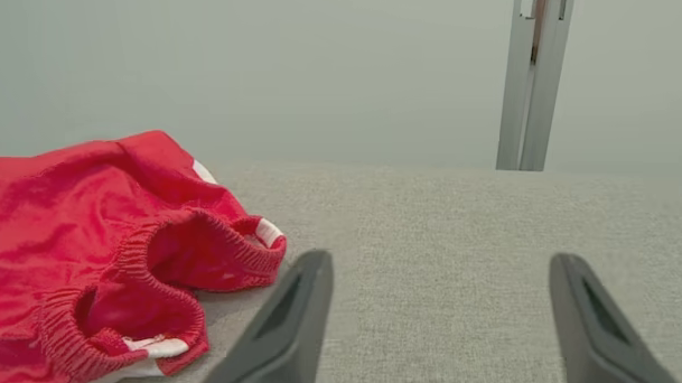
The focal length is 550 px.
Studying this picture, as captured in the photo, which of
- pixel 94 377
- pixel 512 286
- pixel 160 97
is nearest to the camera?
pixel 94 377

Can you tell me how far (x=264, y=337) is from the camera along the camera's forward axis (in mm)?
84

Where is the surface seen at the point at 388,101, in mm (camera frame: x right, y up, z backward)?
(71, 133, -818)

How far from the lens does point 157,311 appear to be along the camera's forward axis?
0.281 metres

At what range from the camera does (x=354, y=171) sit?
51.5 centimetres

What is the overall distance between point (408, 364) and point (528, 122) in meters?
0.617

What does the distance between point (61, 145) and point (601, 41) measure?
822 millimetres

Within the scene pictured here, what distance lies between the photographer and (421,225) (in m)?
0.399

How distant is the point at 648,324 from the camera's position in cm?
28.5

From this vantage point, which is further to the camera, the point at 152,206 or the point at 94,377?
the point at 152,206

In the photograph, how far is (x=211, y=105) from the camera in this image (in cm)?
85.8

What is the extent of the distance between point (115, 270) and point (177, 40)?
0.615m

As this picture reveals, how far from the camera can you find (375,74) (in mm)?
806

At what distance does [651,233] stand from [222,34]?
24.97 inches

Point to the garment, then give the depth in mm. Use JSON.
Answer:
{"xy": [66, 264], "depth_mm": 299}

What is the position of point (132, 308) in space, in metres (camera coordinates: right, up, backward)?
(-0.101, -0.058, -0.279)

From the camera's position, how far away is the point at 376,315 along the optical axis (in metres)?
0.308

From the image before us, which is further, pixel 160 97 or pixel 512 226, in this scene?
pixel 160 97
